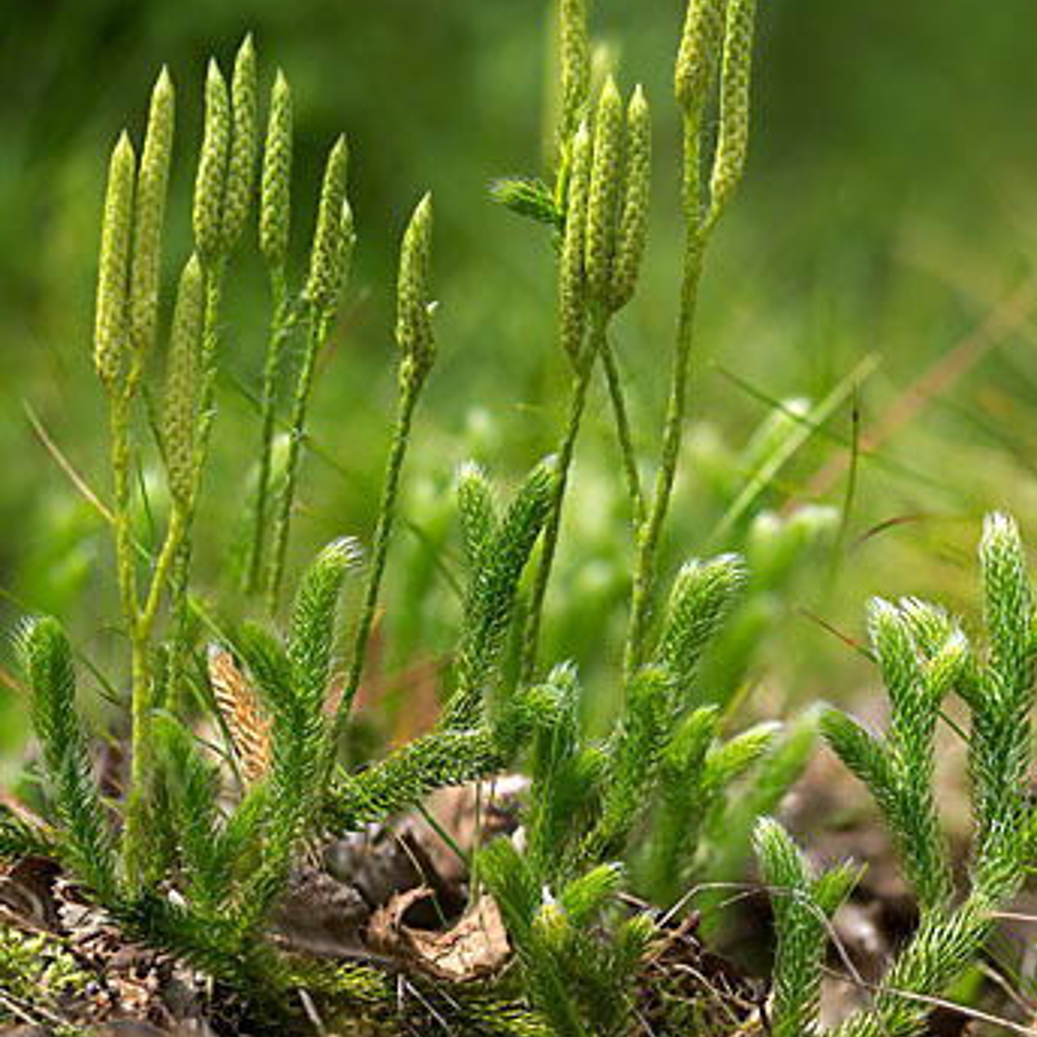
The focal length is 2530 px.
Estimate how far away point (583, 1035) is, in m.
0.327
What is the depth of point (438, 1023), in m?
0.335
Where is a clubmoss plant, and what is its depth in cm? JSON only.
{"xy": [622, 209], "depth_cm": 34.8}
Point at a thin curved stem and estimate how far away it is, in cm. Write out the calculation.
Pixel: (673, 393)
Edges: (631, 670), (697, 110)
Size in pixels = sqrt((697 - 631)**2 + (670 - 110)**2) = 564 px
Actual size ~ 7.7 cm
Distance = focal length * actual size / size in pixels = 2530 * 7.7 / 564 = 34.5 cm
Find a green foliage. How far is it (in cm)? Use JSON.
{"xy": [917, 812], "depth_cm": 34.5}
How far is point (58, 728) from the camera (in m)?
0.330
